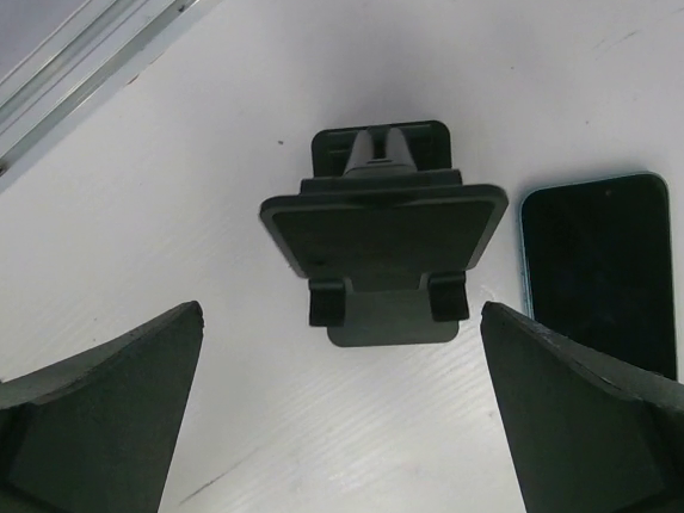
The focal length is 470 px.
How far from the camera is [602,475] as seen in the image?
0.259 feet

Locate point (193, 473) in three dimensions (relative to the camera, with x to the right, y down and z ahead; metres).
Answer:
(-0.089, 0.130, 0.280)

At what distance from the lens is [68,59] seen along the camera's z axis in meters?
0.273

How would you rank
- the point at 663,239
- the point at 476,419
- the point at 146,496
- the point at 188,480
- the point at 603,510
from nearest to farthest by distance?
the point at 603,510 < the point at 146,496 < the point at 663,239 < the point at 476,419 < the point at 188,480

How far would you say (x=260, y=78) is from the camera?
24.4 cm

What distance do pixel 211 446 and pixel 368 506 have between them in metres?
0.098

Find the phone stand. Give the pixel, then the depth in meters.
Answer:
(380, 234), 0.143 meters

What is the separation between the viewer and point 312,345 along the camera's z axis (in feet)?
0.853

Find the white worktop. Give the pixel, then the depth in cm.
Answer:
[559, 62], 22.6 cm

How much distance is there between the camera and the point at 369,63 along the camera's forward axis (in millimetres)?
236

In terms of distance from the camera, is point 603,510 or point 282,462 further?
point 282,462

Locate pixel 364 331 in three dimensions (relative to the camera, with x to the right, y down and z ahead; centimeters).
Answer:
(1.2, 3.9, 24.8)

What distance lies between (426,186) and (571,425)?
6.7cm

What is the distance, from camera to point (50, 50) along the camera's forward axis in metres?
0.276

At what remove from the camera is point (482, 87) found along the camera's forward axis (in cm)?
23.2

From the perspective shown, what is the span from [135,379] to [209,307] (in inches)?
6.41

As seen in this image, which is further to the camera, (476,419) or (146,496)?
(476,419)

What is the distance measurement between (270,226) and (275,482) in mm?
199

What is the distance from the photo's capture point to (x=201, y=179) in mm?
255
